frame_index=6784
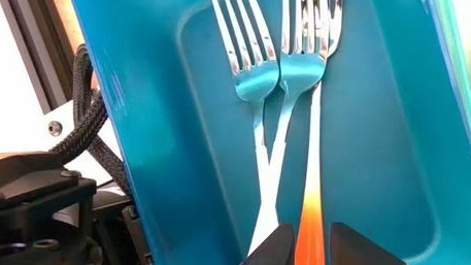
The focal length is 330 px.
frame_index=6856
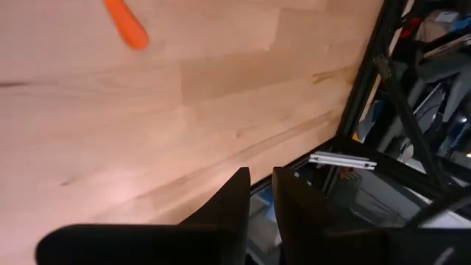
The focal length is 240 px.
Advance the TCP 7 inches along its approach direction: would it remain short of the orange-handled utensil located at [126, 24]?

no

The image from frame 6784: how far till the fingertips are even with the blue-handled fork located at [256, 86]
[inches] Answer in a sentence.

Ignoring sideways offset, the blue-handled fork located at [256, 86] is ahead of the fingertips along the gripper's axis by 3.4 inches.

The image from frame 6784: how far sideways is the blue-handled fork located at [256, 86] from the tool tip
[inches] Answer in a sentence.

Centering the tool tip on the blue-handled fork located at [256, 86] calls for a sideways translation of 0.9 inches left.

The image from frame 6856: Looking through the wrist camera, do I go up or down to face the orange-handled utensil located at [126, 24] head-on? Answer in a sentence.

To face the orange-handled utensil located at [126, 24] head-on, the arm should shift in its camera frame up.

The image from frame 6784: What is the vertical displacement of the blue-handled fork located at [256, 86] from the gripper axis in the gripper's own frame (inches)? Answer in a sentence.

On the wrist cam picture, the blue-handled fork located at [256, 86] is away from where the fingers aim, vertically, by 1.6 inches up.

